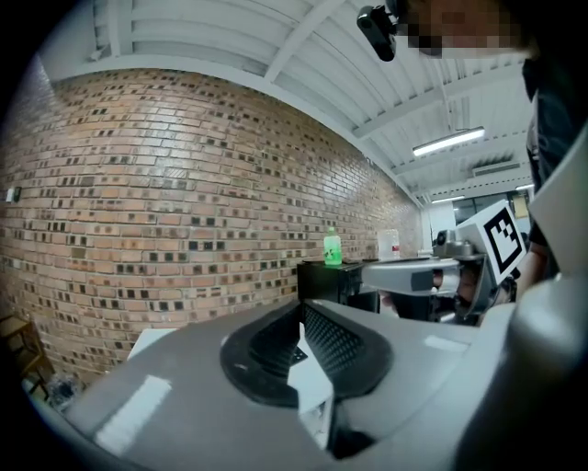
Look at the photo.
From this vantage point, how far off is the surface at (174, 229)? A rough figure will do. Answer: 542 mm
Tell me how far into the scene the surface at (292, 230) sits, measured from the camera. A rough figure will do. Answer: 948 mm
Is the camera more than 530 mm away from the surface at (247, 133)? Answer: yes
